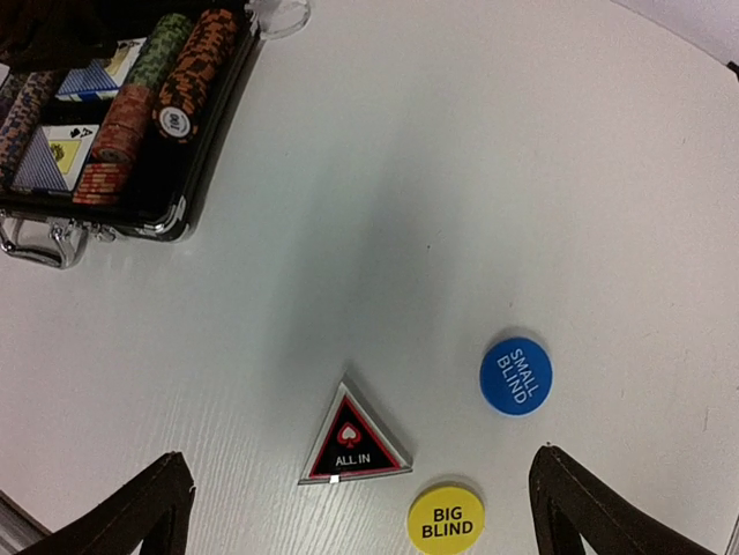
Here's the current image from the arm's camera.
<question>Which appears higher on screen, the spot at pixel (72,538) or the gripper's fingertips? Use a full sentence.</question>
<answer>In the camera image, the gripper's fingertips appear higher than the spot at pixel (72,538).</answer>
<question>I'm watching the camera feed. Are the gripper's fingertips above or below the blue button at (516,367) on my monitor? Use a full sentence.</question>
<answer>The gripper's fingertips appear below the blue button at (516,367) in the frame.</answer>
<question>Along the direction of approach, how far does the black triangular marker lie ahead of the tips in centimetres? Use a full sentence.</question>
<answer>The approach depth from the fingertips to the black triangular marker is about 9.5 centimetres.</answer>
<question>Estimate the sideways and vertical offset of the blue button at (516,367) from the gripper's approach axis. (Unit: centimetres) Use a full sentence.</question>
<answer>The alignment correction needed for the blue button at (516,367) in the gripper frame is 10.1 centimetres right and 6.7 centimetres down.</answer>
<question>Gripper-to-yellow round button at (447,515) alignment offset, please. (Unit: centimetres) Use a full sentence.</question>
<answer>To point right at the yellow round button at (447,515), I need to shift 5.5 centimetres right and 14.0 centimetres down.</answer>
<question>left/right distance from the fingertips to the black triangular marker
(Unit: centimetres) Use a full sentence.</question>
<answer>Seen from the wrist camera, the black triangular marker is offset from the fingertips by 0.2 centimetres left.</answer>
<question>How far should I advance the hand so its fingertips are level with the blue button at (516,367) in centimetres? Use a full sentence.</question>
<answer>Along where the gripper points, the separation between its tips and the blue button at (516,367) is 12.5 centimetres.</answer>
